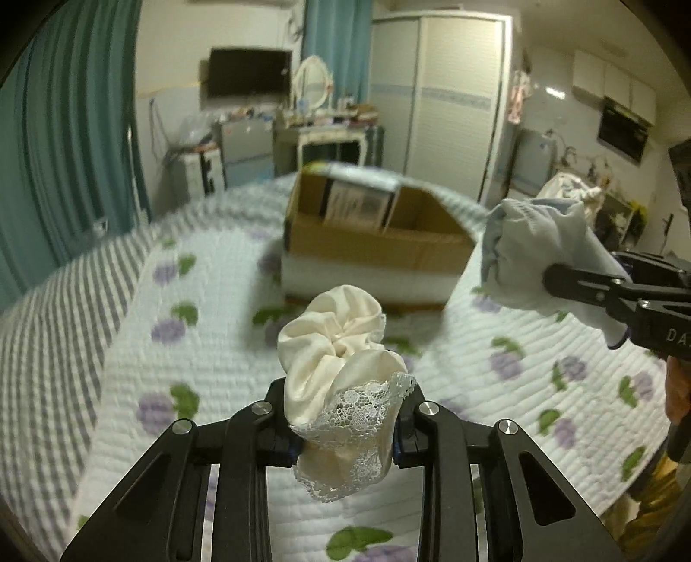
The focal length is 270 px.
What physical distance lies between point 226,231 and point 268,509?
0.38 meters

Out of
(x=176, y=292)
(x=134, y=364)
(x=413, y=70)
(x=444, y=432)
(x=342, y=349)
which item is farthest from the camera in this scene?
(x=413, y=70)

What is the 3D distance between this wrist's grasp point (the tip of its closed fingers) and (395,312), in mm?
204

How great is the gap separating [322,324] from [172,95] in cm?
211.3

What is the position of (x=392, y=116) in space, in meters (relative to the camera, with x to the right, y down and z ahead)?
(0.505, -1.762, 2.256)

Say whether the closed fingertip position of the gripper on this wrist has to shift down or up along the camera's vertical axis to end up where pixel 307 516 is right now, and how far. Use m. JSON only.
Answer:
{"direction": "down", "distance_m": 0.141}

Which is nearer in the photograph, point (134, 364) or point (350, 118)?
point (134, 364)

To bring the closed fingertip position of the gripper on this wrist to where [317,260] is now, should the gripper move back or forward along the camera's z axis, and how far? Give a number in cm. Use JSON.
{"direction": "forward", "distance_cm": 13.4}

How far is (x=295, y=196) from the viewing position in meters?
0.30

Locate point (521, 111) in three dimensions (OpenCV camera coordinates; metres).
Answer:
(1.682, -1.683, 1.645)

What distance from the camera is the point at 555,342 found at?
0.28 metres

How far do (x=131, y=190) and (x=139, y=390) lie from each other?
6.254ft

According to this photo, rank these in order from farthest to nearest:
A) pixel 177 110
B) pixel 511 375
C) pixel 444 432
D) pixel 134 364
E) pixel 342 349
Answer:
1. pixel 177 110
2. pixel 511 375
3. pixel 134 364
4. pixel 342 349
5. pixel 444 432

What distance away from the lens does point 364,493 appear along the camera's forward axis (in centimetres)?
16.7

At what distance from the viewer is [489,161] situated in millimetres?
1813

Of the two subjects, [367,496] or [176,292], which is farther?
[176,292]

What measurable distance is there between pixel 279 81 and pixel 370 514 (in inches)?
96.96

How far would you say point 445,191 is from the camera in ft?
2.09

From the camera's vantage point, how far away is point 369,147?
7.382 feet

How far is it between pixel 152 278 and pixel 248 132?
5.320 ft

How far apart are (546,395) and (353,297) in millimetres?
281

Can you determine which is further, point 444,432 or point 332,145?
point 332,145

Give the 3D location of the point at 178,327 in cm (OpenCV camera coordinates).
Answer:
(-18.6, 4.2, 25.9)

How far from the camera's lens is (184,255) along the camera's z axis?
0.34m

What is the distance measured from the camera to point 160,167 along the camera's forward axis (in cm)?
143.8

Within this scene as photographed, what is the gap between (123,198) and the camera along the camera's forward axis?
1.35 meters

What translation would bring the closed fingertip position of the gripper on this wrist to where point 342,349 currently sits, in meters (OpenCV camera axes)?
(0.000, -0.013, -0.031)
